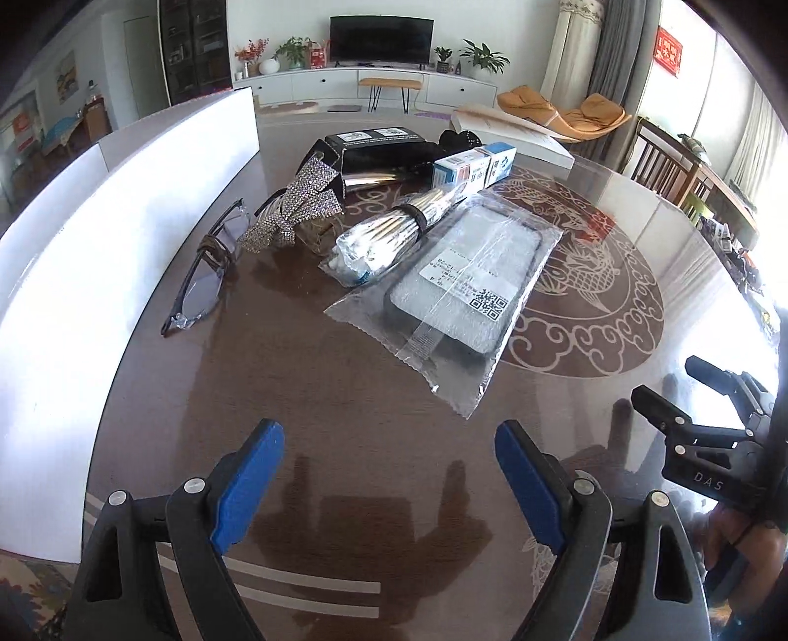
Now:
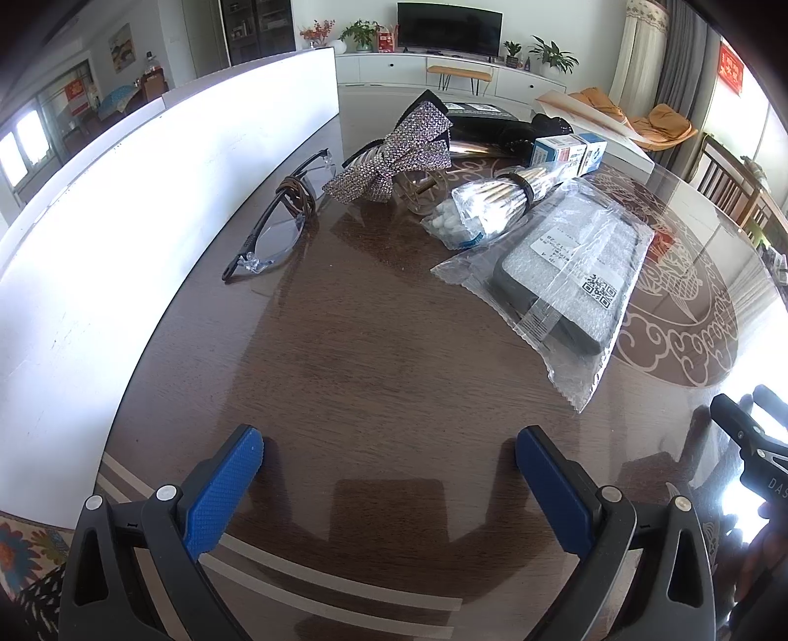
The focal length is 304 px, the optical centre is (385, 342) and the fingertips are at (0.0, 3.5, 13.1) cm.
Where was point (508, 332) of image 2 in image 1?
[392, 357]
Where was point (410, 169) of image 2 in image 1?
[306, 219]
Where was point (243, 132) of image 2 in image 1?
[166, 194]
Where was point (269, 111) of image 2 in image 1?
[188, 167]
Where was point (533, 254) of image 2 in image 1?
[421, 280]
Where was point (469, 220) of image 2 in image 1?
[355, 261]
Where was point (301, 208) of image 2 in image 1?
[220, 261]
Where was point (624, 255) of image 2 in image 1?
[521, 263]
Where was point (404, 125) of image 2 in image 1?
[297, 179]
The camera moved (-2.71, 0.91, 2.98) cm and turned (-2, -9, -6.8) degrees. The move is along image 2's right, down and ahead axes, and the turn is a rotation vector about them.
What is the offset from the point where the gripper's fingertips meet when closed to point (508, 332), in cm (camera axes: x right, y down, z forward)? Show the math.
Match in image 1: (392, 357)
Lens distortion: too large to triangulate
Estimated depth ≈ 14.0 cm
Right of the camera ≈ 6.0 cm
Down from the camera ≈ -0.5 cm
Offset = (right, down, depth) − fingertips = (6.0, -0.5, 14.0) − (0.0, 3.5, 13.1) = (6.0, -4.0, 0.9) cm
Would closing now pinch that exact spot? no
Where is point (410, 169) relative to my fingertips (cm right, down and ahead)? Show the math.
Match in image 1: (306, 219)
Lens distortion: too large to triangulate
Estimated depth ≈ 15.3 cm
Right of the camera ≈ 1.4 cm
Down from the camera ≈ -9.8 cm
Offset = (right, down, depth) − fingertips = (1.4, -9.8, 15.3) − (0.0, 3.5, 13.1) = (1.4, -13.3, 2.2) cm
Would closing now pinch that exact spot? no
